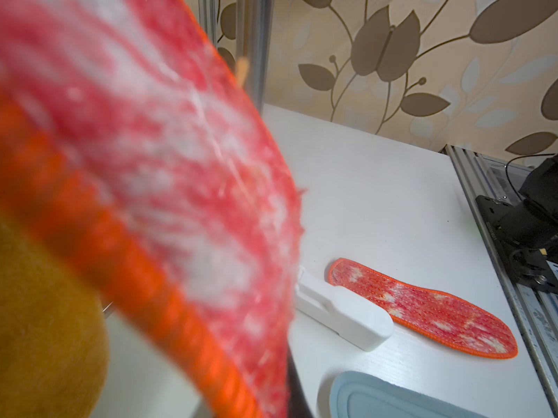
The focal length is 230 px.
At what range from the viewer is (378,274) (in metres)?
0.343

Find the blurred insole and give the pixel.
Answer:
(148, 181)

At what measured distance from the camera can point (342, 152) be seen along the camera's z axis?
566 mm

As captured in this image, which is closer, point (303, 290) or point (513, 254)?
point (303, 290)

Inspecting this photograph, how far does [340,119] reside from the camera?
0.724m

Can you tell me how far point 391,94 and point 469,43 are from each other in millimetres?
169

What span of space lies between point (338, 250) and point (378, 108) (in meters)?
0.488

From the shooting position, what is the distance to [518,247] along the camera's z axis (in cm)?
42.4

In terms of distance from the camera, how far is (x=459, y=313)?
0.331 metres

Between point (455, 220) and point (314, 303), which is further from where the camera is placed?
point (455, 220)

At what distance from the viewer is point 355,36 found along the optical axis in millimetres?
591

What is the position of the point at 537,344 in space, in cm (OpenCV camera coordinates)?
(33.6, 16.6, 32.7)

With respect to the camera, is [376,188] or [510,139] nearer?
[376,188]

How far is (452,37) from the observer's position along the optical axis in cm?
54.7

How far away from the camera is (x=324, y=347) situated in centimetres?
27.6

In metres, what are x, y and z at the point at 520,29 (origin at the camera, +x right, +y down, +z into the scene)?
(0.499, -0.348, 0.514)

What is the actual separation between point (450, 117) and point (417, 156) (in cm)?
15.2

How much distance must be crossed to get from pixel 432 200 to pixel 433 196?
0.039ft
